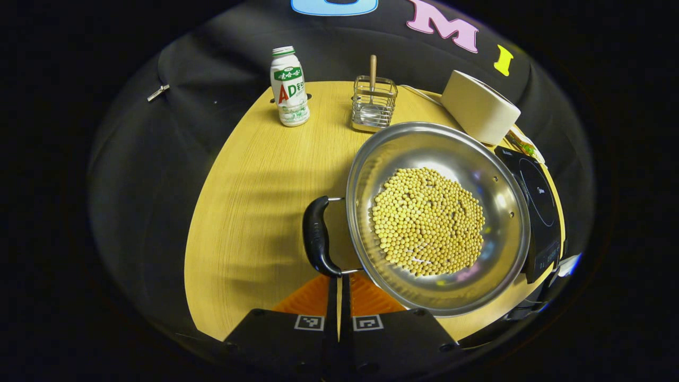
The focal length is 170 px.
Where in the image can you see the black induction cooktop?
[537, 206]

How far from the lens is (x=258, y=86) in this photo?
0.460 metres

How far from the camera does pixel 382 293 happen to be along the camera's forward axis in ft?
0.310

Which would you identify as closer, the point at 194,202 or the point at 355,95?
the point at 355,95

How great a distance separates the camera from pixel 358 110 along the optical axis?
276 mm

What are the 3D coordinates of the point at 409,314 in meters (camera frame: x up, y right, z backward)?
(-0.071, 0.037, -0.061)

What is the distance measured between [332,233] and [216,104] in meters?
0.720

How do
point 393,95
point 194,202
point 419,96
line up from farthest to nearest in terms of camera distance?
point 194,202, point 419,96, point 393,95

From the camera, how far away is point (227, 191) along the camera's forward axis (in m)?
0.229

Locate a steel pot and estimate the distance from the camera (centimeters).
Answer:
(440,154), 23.8 centimeters

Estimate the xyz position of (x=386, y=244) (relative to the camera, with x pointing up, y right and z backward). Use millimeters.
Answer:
(-68, 57, -190)

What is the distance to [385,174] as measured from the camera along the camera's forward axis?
233mm

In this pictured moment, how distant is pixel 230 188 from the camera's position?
23.2 cm

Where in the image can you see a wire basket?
(374, 104)

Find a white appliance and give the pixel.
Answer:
(479, 106)

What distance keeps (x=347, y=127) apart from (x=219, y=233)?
30.9 centimetres

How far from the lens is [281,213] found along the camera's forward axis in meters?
0.216

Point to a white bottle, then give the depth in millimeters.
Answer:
[289,87], 225 millimeters

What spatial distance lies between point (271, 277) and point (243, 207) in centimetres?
11.9

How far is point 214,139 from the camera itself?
1.791 feet

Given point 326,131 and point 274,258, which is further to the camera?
point 326,131

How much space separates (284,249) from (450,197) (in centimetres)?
25.3
